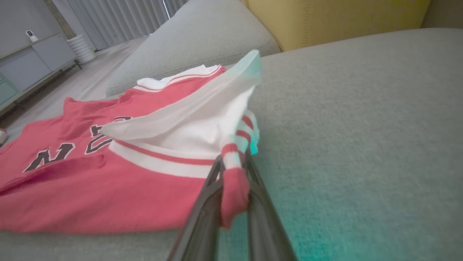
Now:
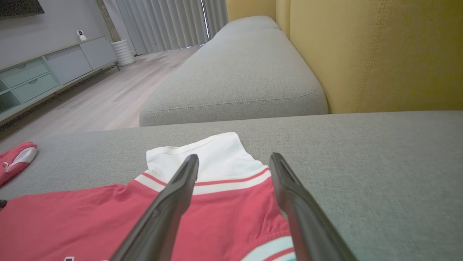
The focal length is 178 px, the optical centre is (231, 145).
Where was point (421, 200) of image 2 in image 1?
[332, 82]
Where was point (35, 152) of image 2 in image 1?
[5, 137]
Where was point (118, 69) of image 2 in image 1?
[79, 68]
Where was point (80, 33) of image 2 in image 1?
[30, 34]
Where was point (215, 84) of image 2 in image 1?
[175, 51]
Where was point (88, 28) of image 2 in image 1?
[37, 28]
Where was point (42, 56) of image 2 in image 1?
out of view
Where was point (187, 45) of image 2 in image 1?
[149, 32]
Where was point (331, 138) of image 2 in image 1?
[270, 63]
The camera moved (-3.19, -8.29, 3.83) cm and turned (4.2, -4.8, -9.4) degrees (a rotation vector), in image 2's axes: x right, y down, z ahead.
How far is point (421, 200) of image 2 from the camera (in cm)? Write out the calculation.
In image 1: (332, 82)
Lens distortion: too large to triangulate
Depth: about 14.8 cm
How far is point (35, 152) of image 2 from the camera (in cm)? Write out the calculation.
In image 1: (5, 137)
Lens distortion: too large to triangulate
Depth: about 34.4 cm
